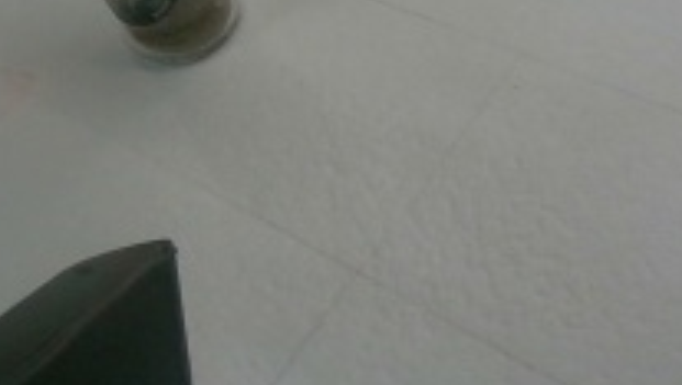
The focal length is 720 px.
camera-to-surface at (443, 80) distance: 23.3 centimeters
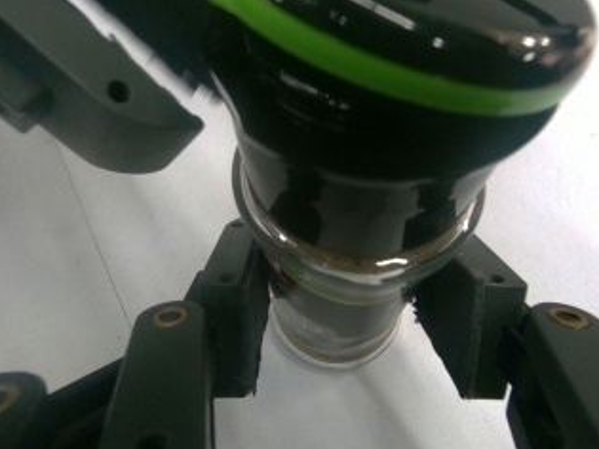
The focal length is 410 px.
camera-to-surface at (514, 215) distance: 15.1 centimeters
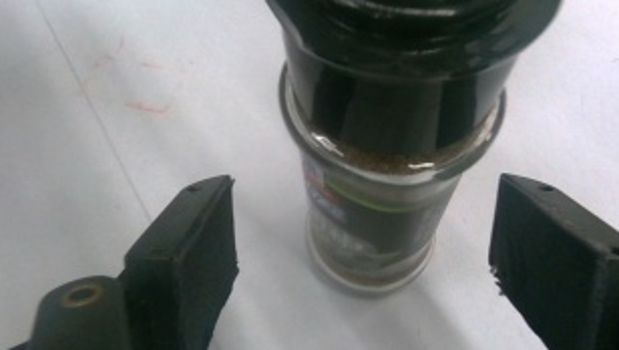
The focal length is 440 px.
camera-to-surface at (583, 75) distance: 17.6 centimeters
